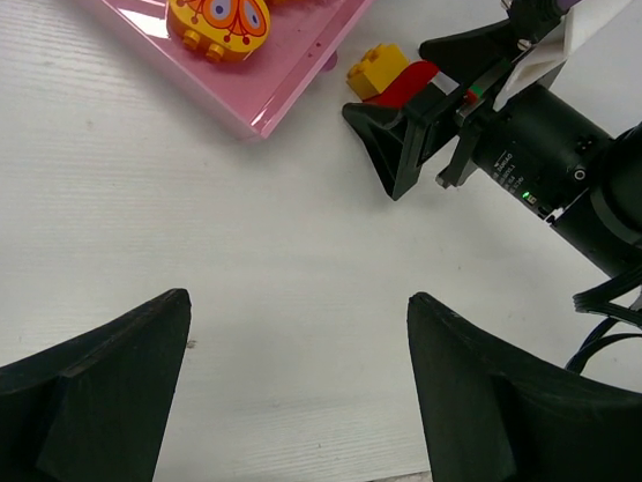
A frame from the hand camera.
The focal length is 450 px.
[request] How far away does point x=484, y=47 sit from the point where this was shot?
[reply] 29.9 centimeters
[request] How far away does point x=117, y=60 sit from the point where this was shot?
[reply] 28.5 centimeters
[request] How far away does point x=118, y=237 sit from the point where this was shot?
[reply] 30.0 centimeters
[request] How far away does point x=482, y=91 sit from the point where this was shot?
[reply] 22.9 centimeters
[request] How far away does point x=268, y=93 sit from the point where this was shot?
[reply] 31.7 centimeters
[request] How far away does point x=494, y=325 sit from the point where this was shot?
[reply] 41.7 centimeters
